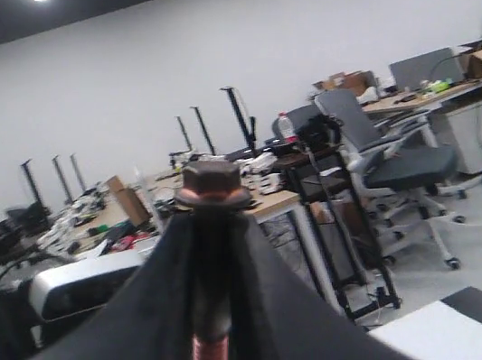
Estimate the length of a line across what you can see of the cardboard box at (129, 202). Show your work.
Real size: about 27.5 cm
Edge pixels: (113, 177), (143, 222)
Size in the image = sqrt((143 - 113)^2 + (222 - 177)^2) = 54 px
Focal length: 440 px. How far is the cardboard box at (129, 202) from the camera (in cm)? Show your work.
Distance from the camera = focal length * real size / size in the image = 440 * 27.5 / 54 = 224.1 cm
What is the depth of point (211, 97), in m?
4.404
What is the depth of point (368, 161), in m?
2.511
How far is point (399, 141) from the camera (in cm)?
255.4
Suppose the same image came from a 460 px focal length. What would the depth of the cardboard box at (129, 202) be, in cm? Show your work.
Distance from the camera = focal length * real size / size in the image = 460 * 27.5 / 54 = 234.3 cm
